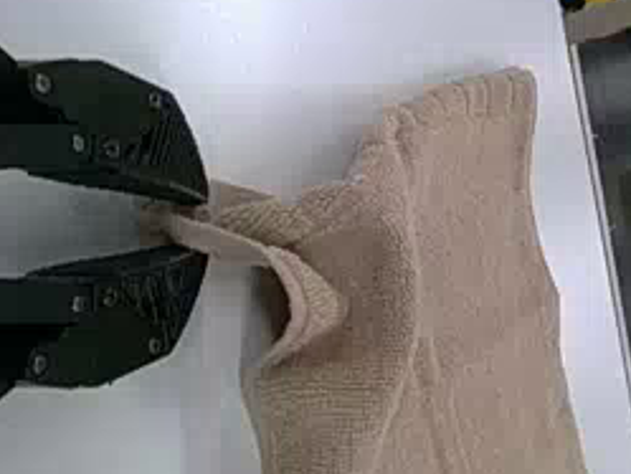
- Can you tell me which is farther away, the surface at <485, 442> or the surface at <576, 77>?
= surface at <576, 77>
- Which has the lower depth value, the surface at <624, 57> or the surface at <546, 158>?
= surface at <546, 158>
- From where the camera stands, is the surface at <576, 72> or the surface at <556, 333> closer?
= surface at <556, 333>
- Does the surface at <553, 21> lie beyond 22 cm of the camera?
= Yes.
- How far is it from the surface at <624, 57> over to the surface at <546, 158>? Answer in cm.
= 366.7
